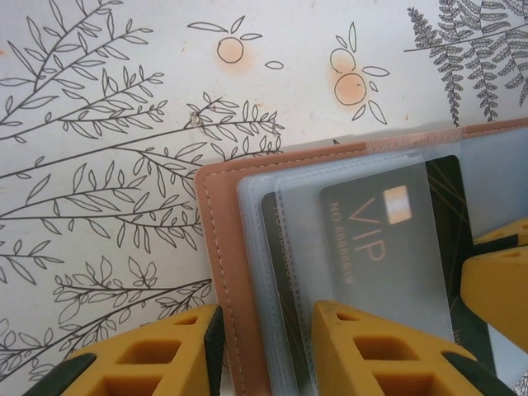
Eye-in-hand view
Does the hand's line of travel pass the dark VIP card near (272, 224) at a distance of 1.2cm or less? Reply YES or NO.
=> NO
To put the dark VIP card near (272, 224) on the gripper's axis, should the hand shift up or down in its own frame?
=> up
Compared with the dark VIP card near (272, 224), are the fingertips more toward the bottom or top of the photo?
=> bottom
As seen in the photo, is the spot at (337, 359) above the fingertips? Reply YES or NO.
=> NO
